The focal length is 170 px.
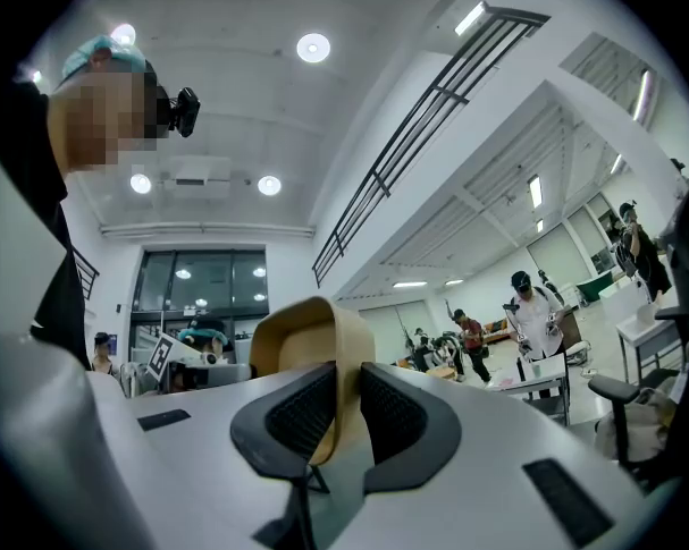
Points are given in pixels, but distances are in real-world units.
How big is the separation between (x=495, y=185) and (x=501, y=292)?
4.62 metres

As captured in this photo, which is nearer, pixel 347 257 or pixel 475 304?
pixel 347 257

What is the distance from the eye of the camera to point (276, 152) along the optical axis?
3489 millimetres

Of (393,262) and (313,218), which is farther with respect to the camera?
(313,218)

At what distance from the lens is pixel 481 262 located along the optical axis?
4.80m

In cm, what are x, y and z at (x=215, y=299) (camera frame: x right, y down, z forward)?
(-315.6, 58.5, 360.8)

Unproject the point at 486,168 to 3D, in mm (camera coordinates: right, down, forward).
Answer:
(1749, -1351, 1565)

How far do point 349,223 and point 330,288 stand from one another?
1.37m

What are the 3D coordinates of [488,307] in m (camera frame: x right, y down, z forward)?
(5.153, 1.146, 4.961)

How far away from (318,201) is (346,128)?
73.88 inches

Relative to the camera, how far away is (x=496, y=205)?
2.27 meters

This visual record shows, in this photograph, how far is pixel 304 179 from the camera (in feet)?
14.31

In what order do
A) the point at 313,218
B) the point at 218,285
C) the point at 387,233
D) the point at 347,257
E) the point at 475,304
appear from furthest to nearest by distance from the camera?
the point at 475,304 → the point at 313,218 → the point at 218,285 → the point at 347,257 → the point at 387,233

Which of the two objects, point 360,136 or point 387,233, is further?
point 360,136

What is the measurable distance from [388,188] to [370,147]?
1216mm

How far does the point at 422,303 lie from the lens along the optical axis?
6251mm

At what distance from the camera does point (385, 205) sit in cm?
213.7

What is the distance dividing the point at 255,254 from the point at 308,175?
2659mm

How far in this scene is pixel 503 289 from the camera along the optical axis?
4542 mm

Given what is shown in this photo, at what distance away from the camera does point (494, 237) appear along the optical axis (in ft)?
11.02

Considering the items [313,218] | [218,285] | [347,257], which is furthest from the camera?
[313,218]

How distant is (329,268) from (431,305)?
16.519ft

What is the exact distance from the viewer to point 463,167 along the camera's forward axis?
1.26 m
